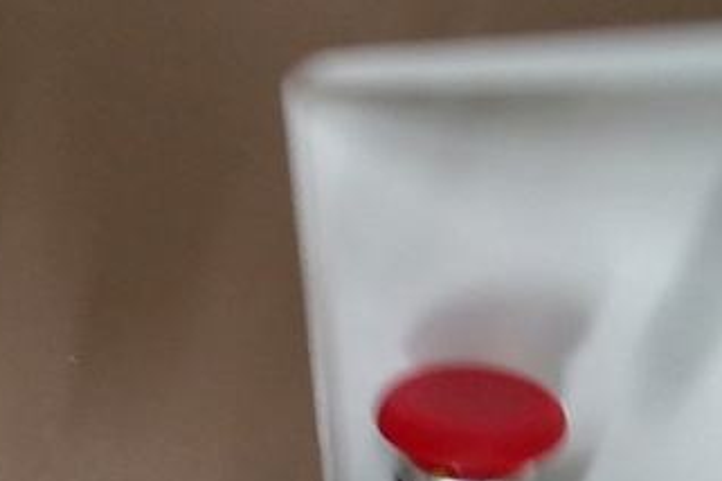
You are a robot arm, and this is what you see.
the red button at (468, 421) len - 4.0 centimeters
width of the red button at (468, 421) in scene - 2.5 centimeters
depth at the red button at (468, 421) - 18.3 centimeters
